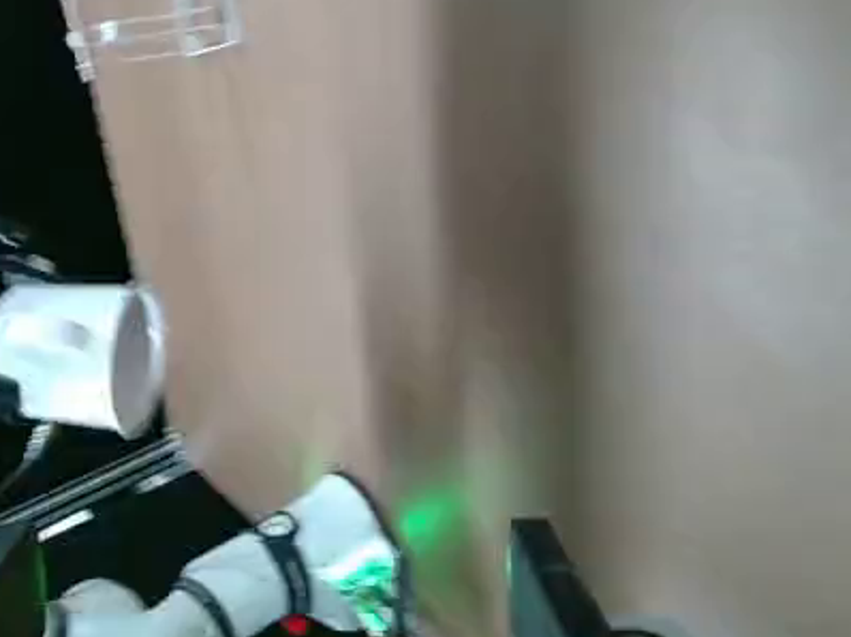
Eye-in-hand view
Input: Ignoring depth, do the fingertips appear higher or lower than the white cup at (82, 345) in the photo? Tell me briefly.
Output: The fingertips are lower in the photo.
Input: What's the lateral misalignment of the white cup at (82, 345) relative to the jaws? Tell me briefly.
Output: From here, 4 in left.
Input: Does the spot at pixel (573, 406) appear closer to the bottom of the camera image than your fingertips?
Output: No.
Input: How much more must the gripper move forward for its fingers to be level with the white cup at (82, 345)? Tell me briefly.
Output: 8 in forward.
